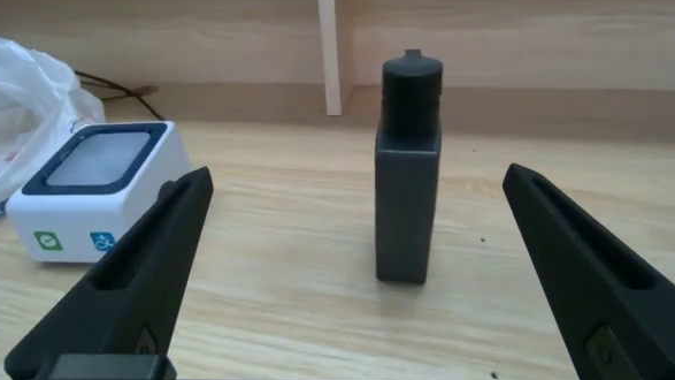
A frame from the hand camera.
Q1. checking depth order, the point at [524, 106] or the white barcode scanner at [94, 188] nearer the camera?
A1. white barcode scanner at [94, 188]

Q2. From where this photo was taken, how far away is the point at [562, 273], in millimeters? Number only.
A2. 93

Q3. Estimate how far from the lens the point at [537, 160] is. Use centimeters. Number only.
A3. 36.1

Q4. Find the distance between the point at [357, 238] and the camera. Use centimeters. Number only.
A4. 29.8

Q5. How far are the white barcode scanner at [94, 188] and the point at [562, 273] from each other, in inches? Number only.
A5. 11.7

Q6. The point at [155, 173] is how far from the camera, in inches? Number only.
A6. 11.9

